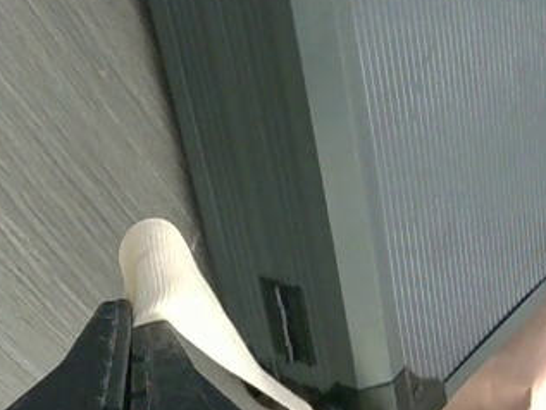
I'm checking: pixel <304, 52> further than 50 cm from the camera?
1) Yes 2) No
2
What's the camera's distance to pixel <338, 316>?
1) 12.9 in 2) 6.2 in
1
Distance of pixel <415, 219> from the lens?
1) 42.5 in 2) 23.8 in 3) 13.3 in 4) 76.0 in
3
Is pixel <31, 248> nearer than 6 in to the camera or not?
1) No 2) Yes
1
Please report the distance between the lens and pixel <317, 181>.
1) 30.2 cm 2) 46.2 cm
1
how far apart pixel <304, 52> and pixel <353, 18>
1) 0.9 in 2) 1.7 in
1
